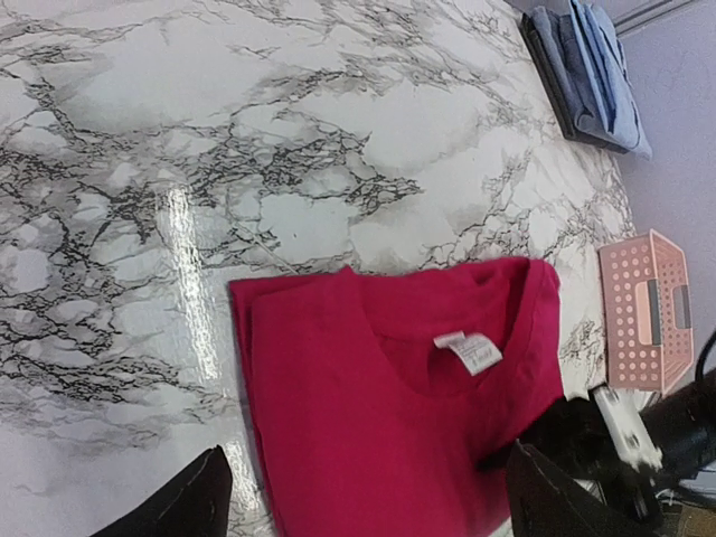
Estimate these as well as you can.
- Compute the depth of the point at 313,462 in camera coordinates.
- 0.175 m
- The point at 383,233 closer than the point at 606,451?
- no
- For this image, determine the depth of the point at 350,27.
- 0.262 m
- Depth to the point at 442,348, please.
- 0.246 m
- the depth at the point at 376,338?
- 0.219 m
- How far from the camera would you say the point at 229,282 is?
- 0.188 m
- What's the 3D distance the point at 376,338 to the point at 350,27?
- 0.244 m
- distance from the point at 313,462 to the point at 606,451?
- 0.138 m
